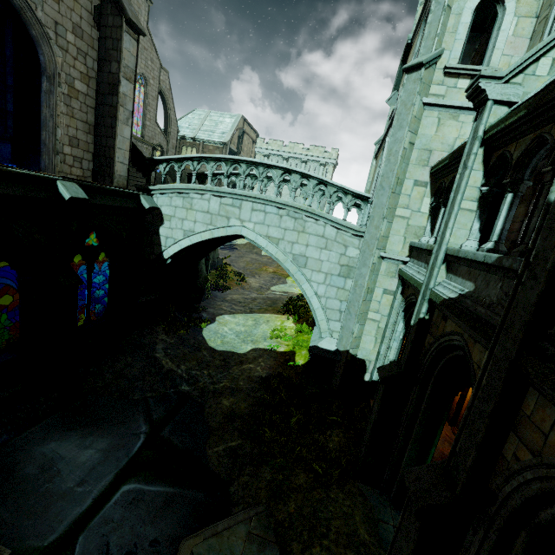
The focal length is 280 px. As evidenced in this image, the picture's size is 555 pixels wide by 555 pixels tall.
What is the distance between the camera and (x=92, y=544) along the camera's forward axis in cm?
525

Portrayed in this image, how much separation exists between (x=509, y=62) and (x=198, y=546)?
1405 centimetres

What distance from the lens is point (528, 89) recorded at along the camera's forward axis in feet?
17.0

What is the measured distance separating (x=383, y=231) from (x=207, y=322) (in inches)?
401

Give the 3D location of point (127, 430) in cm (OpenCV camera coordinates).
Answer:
(-426, 433, 786)

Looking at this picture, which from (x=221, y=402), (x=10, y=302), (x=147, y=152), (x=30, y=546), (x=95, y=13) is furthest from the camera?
(x=147, y=152)

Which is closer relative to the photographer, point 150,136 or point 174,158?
point 174,158

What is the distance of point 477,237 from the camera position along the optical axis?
571 centimetres

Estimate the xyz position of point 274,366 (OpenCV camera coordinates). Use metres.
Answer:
(-0.13, 3.75, 11.71)

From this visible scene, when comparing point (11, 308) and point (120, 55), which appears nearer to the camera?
point (120, 55)

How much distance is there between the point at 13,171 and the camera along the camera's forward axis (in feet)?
21.1

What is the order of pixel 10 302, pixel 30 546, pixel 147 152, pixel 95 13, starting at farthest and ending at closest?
1. pixel 147 152
2. pixel 10 302
3. pixel 95 13
4. pixel 30 546

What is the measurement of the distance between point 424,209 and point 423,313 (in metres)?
4.35

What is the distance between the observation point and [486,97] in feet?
17.5

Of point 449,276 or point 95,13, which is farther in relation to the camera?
point 95,13

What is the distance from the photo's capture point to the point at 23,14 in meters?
8.45

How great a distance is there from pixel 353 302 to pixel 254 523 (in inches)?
259

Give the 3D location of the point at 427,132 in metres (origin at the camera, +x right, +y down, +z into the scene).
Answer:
(4.66, -4.49, 8.59)

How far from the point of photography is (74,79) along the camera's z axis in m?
10.1

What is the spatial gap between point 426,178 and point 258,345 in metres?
9.78

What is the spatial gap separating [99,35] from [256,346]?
553 inches

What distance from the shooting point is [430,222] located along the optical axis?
28.6 feet

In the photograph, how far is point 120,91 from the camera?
1074cm
